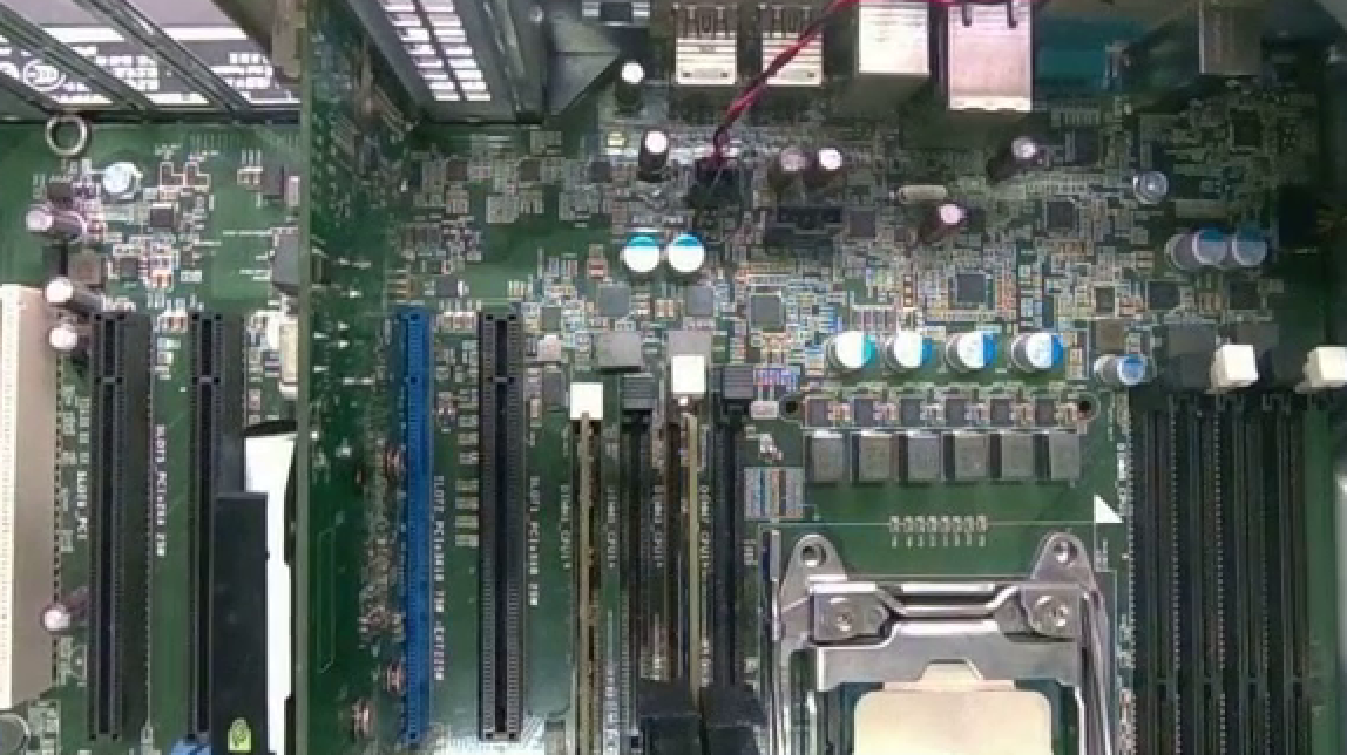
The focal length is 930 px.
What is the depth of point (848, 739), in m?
0.198
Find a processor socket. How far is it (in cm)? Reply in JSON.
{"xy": [951, 732], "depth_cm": 19.7}
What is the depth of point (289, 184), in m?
0.205
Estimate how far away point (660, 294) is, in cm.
20.6
